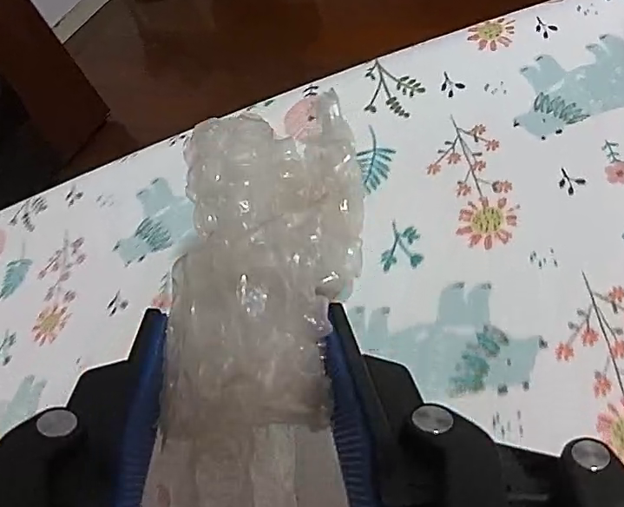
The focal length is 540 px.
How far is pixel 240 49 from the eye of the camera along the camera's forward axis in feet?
4.14

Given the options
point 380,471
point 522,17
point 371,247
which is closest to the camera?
point 380,471

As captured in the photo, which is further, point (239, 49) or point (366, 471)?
point (239, 49)

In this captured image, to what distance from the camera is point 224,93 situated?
3.848 ft

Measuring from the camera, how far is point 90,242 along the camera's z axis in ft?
0.77

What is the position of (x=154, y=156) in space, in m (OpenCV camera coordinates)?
(-0.074, -0.045, 0.241)

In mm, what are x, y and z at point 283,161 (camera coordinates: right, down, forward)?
(-7, -22, 128)

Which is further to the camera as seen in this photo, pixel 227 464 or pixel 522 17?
pixel 522 17

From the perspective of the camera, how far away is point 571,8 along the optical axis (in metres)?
0.20

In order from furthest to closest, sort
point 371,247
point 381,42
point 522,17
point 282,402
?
point 381,42, point 522,17, point 371,247, point 282,402

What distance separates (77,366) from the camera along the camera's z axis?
0.651 ft

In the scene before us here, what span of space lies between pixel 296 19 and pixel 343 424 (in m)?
1.32

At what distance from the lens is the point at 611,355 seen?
135 millimetres

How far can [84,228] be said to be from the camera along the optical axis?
0.24m

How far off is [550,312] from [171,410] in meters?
0.11

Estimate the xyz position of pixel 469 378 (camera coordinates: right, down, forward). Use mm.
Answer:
(46, 37, 148)

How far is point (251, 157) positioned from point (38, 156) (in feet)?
3.86

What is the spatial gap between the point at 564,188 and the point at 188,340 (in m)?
0.14

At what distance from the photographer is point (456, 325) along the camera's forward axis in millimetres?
159

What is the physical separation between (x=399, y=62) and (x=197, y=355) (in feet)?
0.54

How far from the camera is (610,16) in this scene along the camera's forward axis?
0.626ft

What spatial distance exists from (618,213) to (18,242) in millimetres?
270

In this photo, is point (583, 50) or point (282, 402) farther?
point (583, 50)
